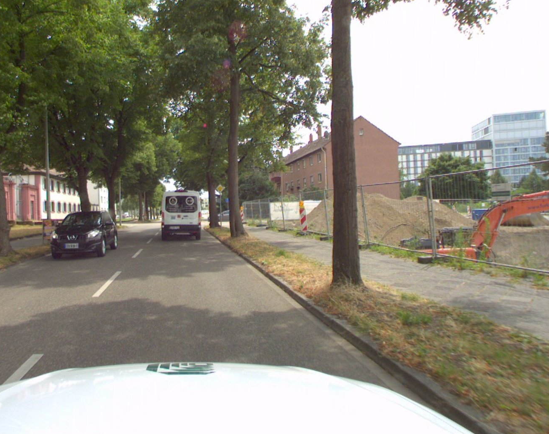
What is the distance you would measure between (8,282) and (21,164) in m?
22.0

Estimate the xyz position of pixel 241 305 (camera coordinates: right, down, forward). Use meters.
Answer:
(-0.57, 1.37, 6.51)

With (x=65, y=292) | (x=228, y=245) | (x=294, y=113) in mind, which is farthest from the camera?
(x=294, y=113)

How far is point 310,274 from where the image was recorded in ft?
28.0

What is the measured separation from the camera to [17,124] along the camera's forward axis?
473 inches

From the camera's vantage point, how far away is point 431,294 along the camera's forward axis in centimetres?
685

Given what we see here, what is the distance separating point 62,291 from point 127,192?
51.9m

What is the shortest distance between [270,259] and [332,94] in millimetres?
5487

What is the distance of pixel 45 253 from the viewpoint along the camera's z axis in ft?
45.0

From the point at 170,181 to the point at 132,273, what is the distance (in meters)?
56.8

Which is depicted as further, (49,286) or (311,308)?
(49,286)

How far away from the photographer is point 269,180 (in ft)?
236

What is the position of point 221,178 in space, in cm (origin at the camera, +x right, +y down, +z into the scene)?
(-400, -274, 2917)

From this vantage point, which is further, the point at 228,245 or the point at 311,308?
the point at 228,245

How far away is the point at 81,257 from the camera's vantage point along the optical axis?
13.0 meters

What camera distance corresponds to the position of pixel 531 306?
6.12 m

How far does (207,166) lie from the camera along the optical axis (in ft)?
97.2

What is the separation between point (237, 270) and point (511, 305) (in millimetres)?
5633

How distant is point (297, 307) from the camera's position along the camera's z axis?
654cm

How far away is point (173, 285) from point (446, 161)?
79.0 metres

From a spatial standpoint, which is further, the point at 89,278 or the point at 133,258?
the point at 133,258

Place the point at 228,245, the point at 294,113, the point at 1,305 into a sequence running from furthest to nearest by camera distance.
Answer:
the point at 294,113, the point at 228,245, the point at 1,305

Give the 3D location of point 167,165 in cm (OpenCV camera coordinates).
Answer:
(-1581, -752, 5790)
